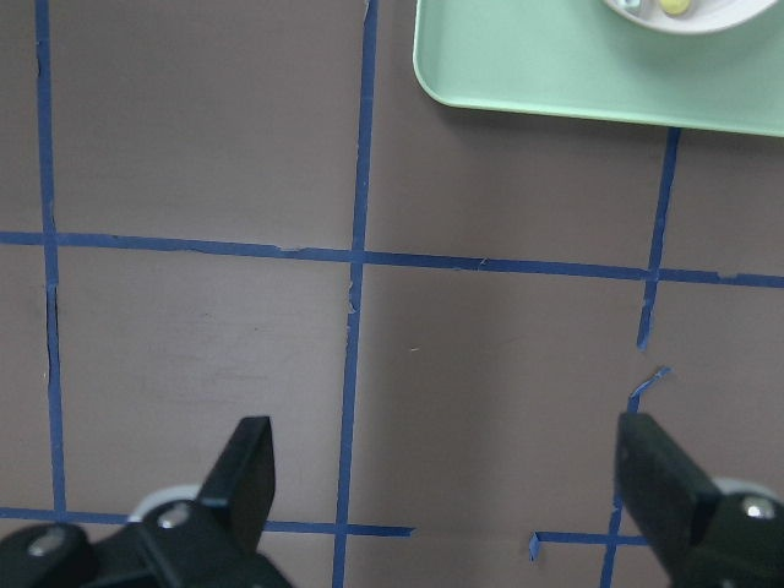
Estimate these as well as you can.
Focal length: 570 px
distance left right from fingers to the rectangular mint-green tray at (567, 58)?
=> 105 millimeters to the right, roughly.
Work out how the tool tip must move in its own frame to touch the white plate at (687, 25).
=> Using the gripper's own axes, the move from the fingertips to the white plate at (687, 25) is 191 millimeters to the right, 176 millimeters up and 305 millimeters forward.
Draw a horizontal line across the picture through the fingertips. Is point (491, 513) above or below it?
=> In the picture, point (491, 513) is below the fingertips.
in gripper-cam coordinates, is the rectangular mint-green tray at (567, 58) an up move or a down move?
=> Go up to aim at the rectangular mint-green tray at (567, 58).
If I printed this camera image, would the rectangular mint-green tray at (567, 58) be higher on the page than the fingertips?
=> Yes.
